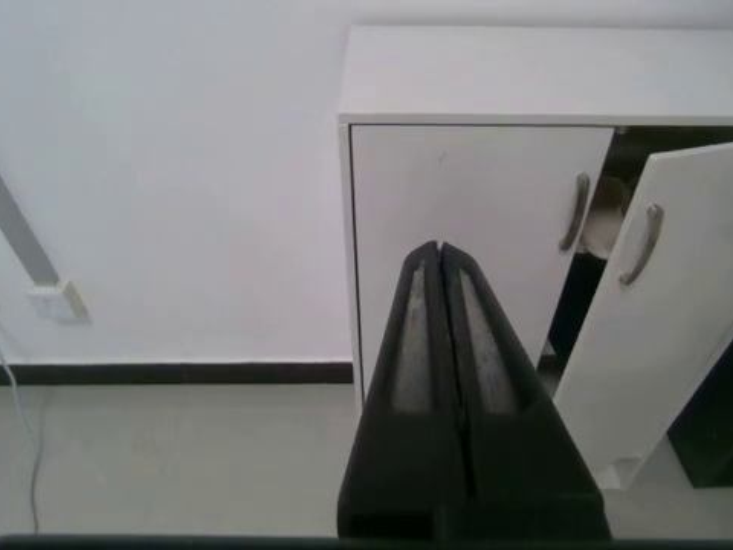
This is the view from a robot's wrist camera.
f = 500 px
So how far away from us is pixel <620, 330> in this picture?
55.9 cm

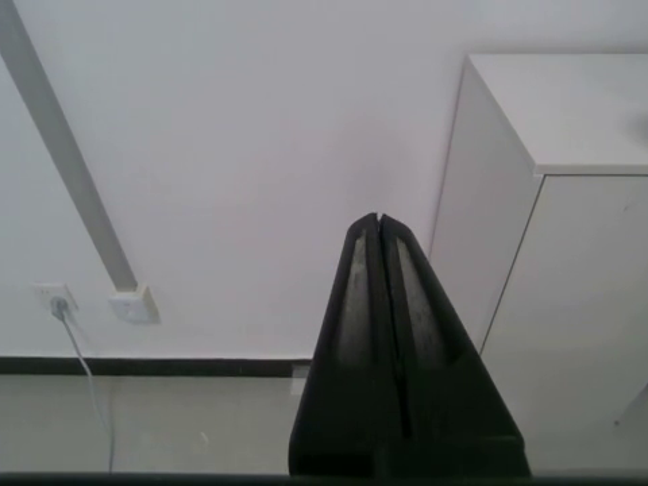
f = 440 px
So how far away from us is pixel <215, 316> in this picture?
86.1 cm

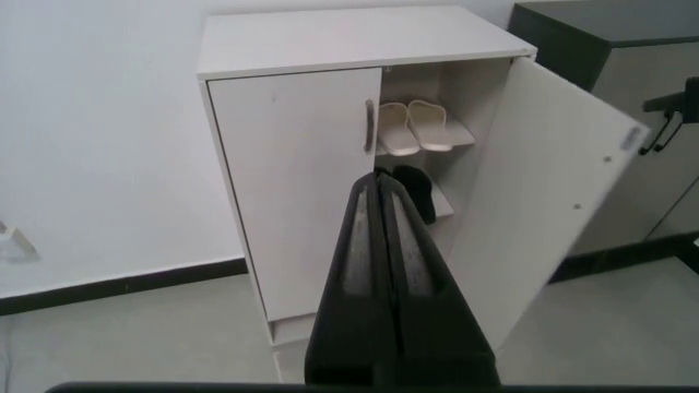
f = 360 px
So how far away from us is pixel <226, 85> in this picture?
42.8 cm

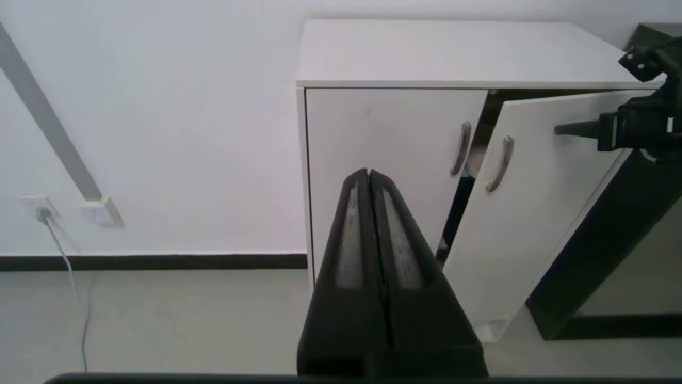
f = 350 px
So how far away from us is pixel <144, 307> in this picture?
96.1 cm

